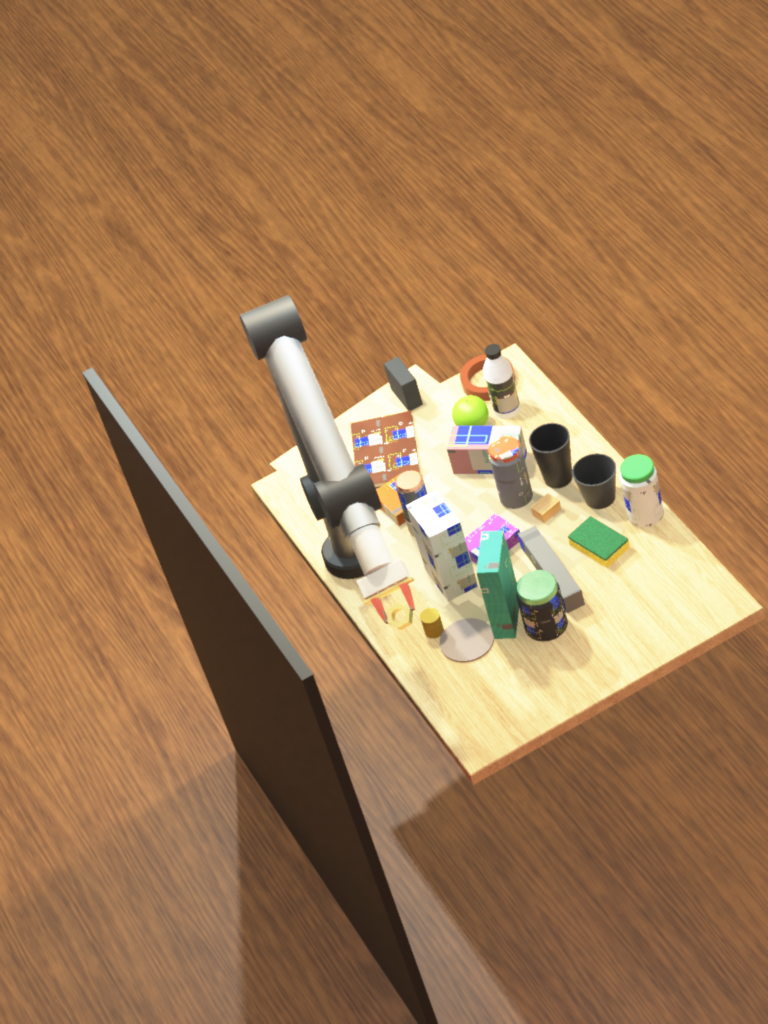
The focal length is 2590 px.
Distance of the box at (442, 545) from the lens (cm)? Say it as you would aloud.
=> Four hundred fifty-seven centimetres.
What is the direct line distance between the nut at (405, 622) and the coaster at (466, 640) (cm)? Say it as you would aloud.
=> Twenty-six centimetres.
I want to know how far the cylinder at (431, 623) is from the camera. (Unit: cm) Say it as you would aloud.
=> Four hundred fifty-nine centimetres.
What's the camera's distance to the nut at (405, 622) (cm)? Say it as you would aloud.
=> Four hundred thirty-seven centimetres.
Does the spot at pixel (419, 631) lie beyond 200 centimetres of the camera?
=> Yep.
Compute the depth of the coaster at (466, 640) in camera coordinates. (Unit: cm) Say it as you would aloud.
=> Four hundred sixty centimetres.
